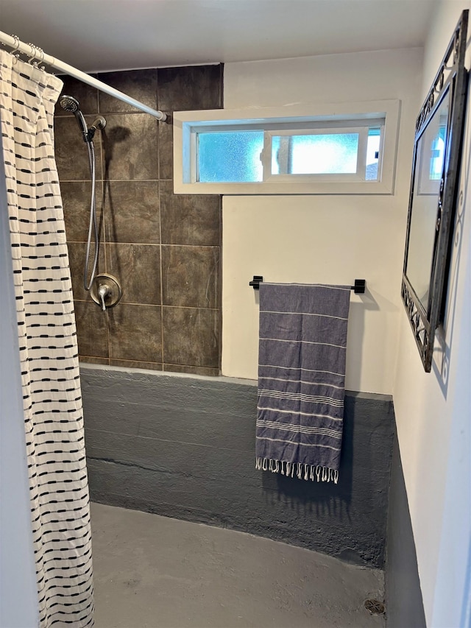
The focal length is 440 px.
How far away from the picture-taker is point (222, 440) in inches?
88.9

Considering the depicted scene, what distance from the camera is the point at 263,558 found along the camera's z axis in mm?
2129

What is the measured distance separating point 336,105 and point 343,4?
0.46 metres

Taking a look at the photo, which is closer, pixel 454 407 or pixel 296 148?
pixel 454 407

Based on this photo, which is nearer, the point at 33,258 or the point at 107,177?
the point at 33,258

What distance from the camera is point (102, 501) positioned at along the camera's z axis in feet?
8.23

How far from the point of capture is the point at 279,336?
2037 mm

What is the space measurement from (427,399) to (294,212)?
1194mm

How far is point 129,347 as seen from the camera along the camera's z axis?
2377mm

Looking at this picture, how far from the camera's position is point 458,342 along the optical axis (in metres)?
0.75

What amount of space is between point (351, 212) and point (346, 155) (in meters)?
0.27

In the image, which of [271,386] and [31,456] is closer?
[31,456]

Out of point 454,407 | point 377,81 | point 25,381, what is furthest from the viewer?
point 377,81

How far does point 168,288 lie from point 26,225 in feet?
3.24

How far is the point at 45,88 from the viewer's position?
1371 millimetres

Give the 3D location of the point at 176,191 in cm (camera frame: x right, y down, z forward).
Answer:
(-29, -60, 216)

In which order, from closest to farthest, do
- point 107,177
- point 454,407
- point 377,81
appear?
point 454,407
point 377,81
point 107,177

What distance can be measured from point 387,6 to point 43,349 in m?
1.60

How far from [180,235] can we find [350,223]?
0.82m

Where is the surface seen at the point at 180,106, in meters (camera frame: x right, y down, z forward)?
(-0.26, -0.99, 2.09)

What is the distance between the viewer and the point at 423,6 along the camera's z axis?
1461mm

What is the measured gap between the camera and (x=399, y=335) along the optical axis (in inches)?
77.1

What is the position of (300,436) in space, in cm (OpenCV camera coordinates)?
(31, 58, 206)
